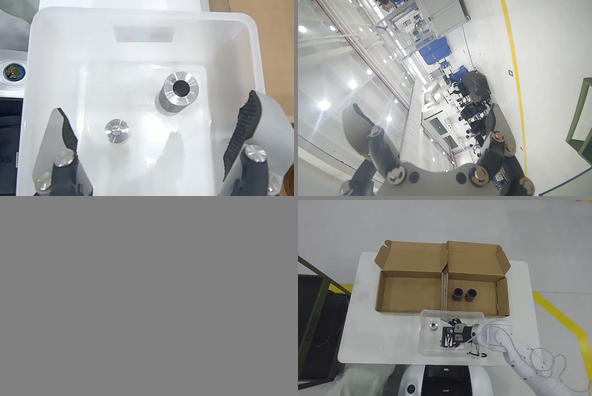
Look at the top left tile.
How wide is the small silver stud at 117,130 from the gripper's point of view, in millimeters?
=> Something like 22 mm.
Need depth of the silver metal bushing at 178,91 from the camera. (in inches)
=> Close to 8.3 in.
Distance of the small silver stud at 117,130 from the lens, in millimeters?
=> Roughly 190 mm.
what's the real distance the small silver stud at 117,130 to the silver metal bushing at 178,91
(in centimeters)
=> approx 7.4 cm
